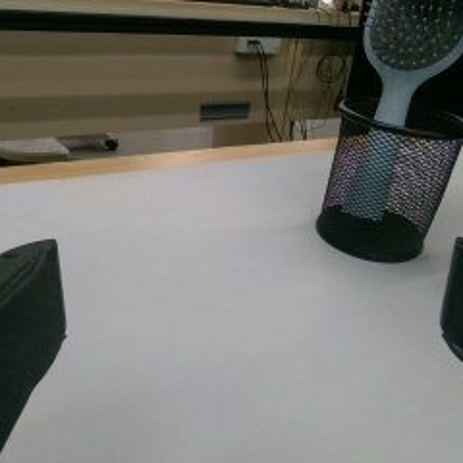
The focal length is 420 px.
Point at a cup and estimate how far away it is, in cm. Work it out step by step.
Pixel: (381, 203)
Opposite edges: (331, 170), (443, 192)
Span in the image = sqrt((443 - 331)^2 + (192 - 170)^2) = 114 px
Actual span: about 7.5 cm
Distance = focal length * actual span / span in the image = 420 * 7.5 / 114 = 27.6 cm
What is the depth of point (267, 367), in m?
0.210
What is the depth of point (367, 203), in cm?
28.9
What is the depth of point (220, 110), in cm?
158.0
